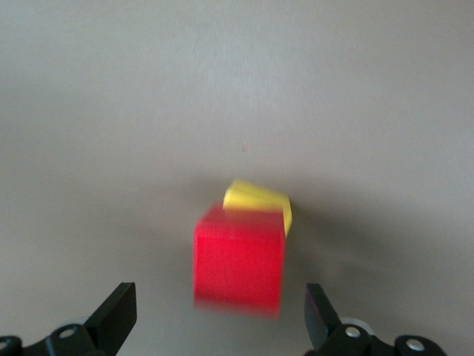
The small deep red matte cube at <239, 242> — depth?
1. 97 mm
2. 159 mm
2.

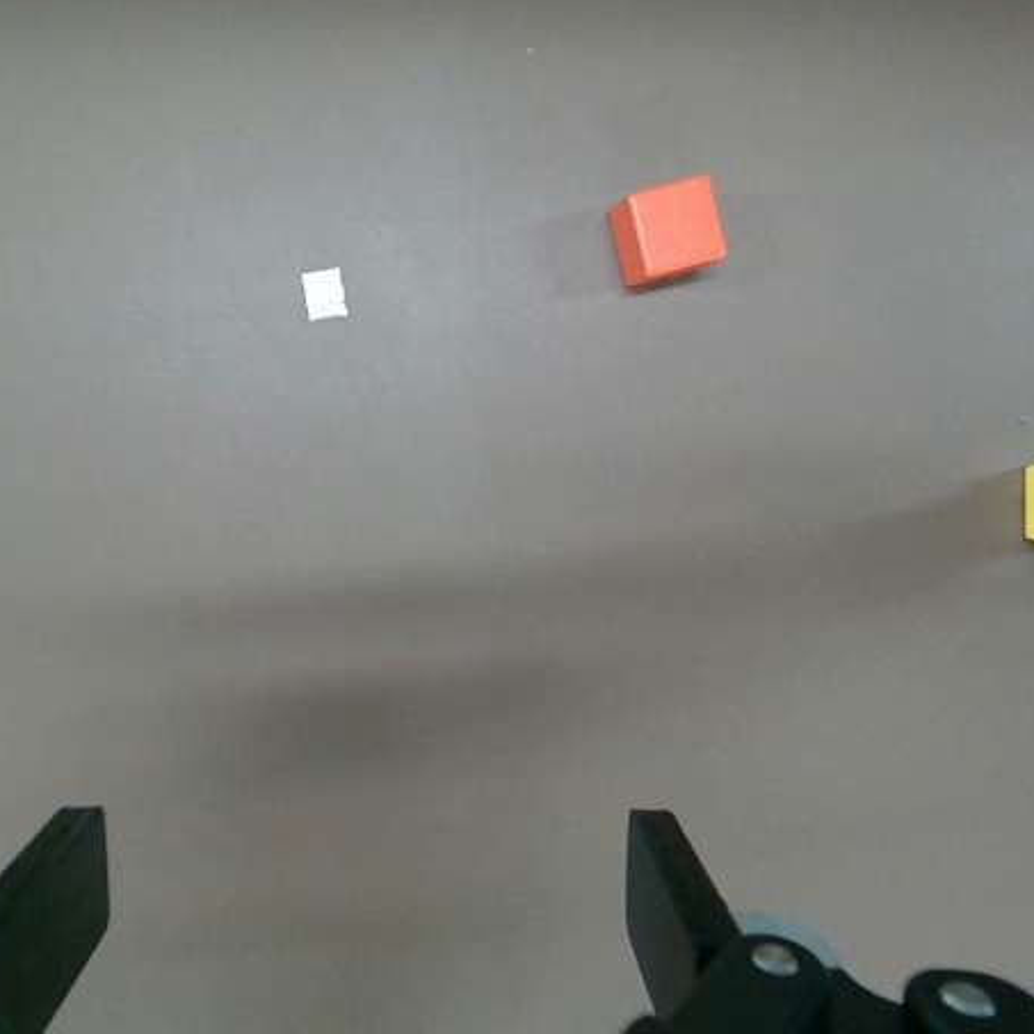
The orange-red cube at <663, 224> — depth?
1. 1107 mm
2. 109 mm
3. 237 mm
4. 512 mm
4.

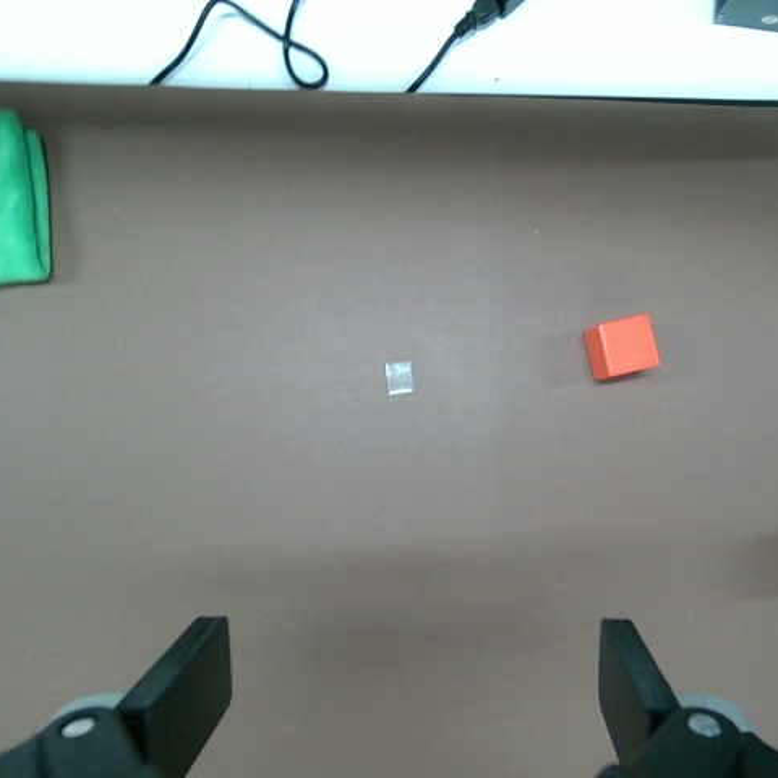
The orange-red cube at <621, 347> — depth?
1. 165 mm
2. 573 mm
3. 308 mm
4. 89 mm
2.

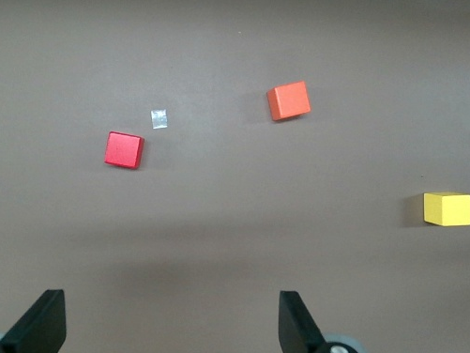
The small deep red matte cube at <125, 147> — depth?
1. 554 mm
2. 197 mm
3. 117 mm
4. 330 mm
1.

